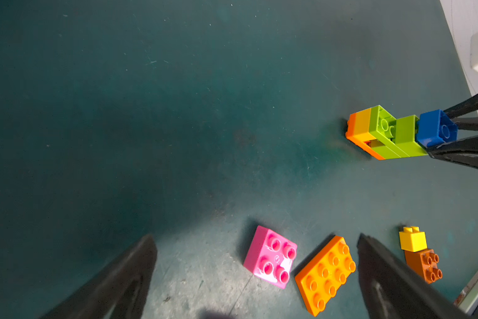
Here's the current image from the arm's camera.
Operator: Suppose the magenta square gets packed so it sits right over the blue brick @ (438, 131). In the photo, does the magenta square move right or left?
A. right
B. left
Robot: A
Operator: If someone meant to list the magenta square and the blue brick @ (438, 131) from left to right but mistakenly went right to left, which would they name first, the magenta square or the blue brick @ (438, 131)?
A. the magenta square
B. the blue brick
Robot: B
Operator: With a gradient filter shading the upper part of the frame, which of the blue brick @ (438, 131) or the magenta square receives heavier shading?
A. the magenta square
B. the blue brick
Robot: B
